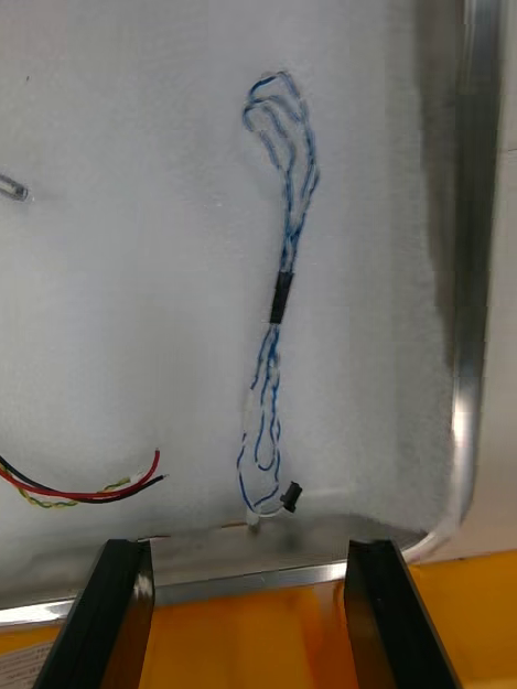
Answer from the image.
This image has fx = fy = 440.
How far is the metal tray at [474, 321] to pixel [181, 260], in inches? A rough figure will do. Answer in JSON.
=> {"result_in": 4}
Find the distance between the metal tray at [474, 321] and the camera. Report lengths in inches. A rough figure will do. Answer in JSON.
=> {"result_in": 6}
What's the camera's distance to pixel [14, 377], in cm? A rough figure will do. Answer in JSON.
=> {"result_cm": 17}
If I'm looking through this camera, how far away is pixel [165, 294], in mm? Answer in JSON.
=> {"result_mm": 161}
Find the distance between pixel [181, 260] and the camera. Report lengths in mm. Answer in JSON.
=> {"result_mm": 157}
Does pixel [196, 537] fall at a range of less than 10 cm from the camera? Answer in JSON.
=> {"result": false}
